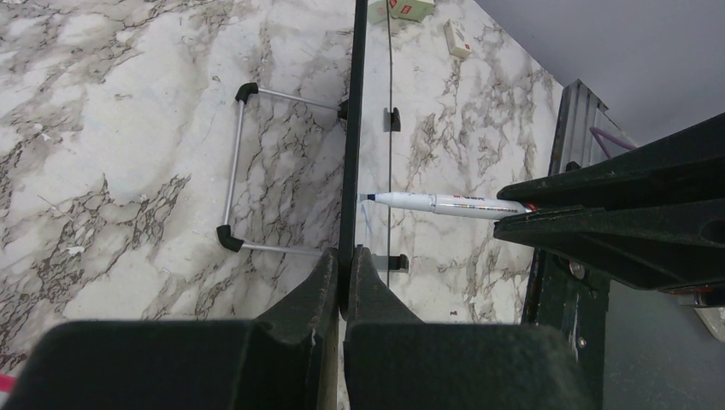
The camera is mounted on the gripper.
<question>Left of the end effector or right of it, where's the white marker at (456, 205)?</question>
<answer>Going by the photo, right.</answer>
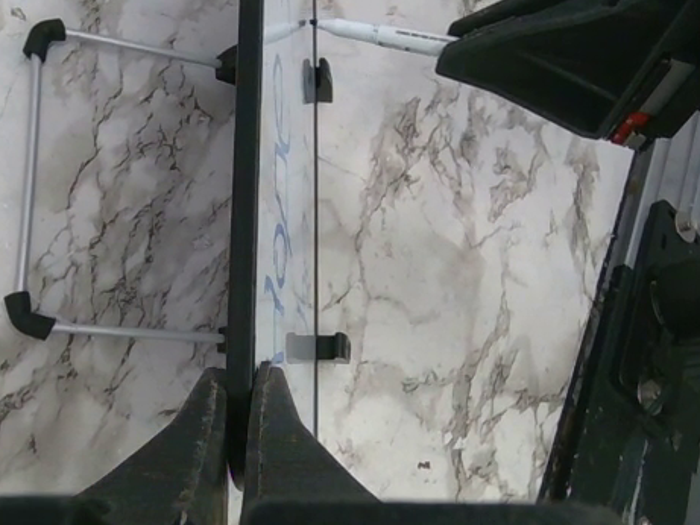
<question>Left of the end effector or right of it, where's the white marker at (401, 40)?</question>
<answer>Going by the photo, right.</answer>
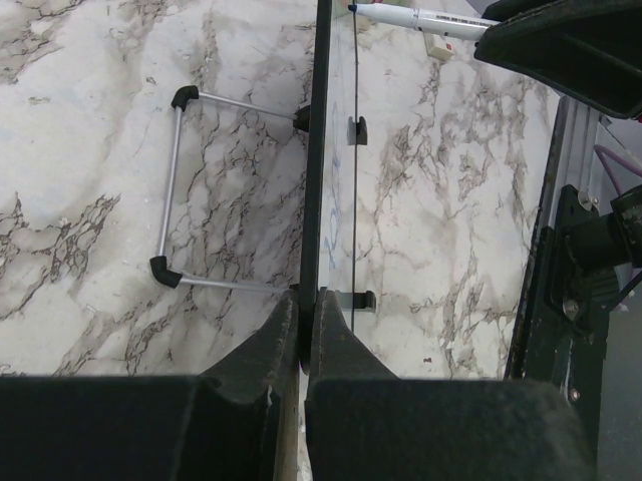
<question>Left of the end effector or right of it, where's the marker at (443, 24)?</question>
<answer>Going by the photo, right.</answer>
